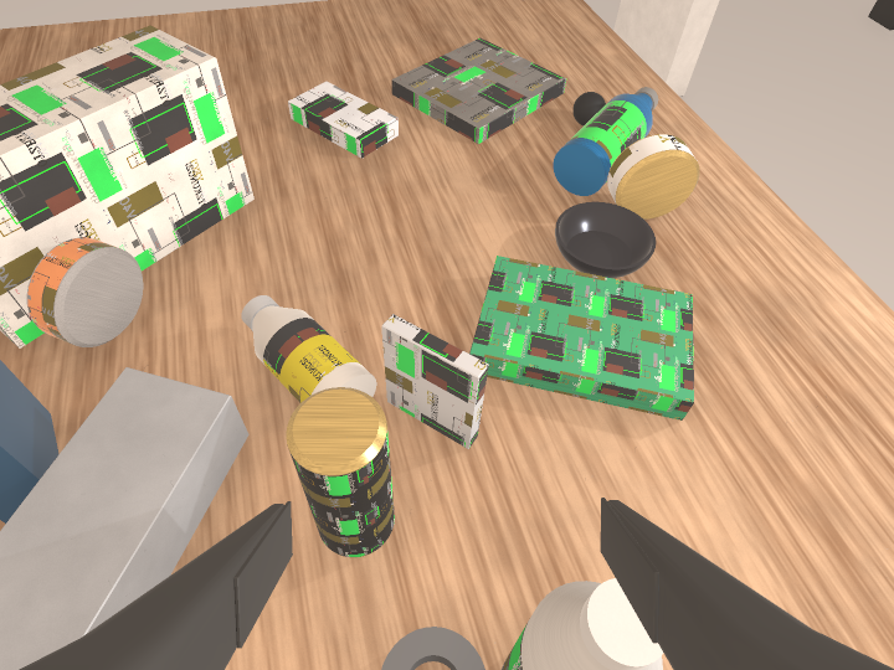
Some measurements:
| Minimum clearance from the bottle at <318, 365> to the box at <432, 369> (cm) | 0.7 cm |
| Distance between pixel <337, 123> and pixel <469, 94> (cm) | 17.2 cm |
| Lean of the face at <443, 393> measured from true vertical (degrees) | 0 degrees |
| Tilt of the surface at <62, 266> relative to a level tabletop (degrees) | 13 degrees |
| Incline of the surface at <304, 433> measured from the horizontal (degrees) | 0 degrees |
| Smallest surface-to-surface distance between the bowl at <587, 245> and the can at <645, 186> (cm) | 0.9 cm |
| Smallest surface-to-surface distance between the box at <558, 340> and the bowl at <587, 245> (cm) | 0.6 cm |
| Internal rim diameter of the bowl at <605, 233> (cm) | 8.9 cm |
